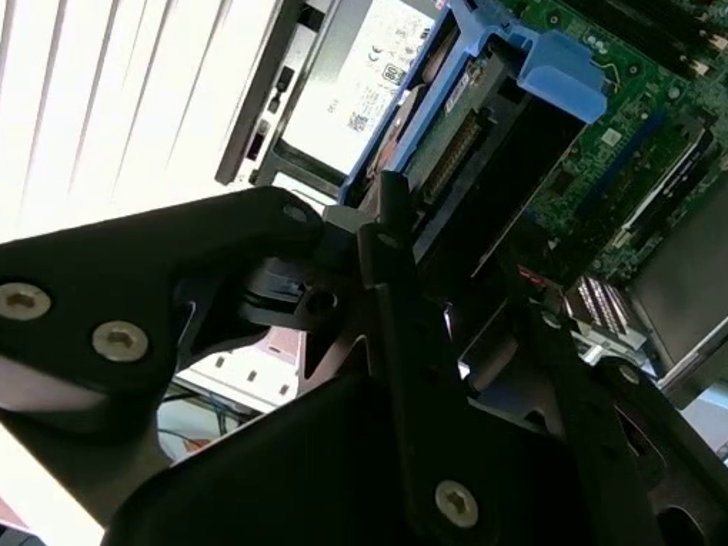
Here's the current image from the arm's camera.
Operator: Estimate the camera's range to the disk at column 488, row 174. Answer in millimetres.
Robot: Roughly 128 mm.
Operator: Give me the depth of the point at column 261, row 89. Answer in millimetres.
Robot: Roughly 314 mm.
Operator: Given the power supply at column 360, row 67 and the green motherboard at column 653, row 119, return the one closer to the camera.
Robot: The power supply.
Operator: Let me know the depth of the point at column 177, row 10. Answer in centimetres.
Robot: Roughly 46 cm.
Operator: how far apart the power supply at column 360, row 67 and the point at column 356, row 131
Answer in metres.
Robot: Roughly 0.04 m.
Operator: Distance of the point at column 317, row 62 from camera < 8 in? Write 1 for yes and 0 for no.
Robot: 0
